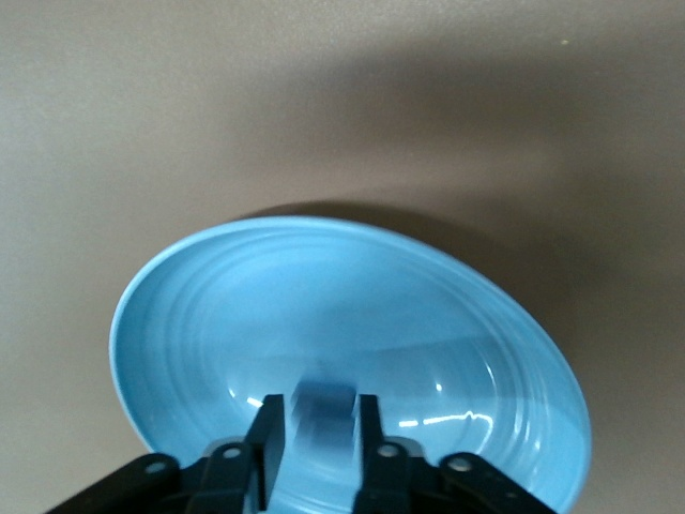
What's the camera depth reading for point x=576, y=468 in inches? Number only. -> 5.8
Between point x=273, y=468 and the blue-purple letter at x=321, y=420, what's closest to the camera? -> point x=273, y=468
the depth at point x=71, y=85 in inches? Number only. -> 5.8
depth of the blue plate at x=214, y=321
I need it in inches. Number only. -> 6.8
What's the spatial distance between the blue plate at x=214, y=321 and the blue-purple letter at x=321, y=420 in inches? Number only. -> 2.6
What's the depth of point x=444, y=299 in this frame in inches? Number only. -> 5.6
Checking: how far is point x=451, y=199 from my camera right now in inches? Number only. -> 5.4
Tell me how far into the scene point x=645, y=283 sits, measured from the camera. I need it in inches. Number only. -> 5.3
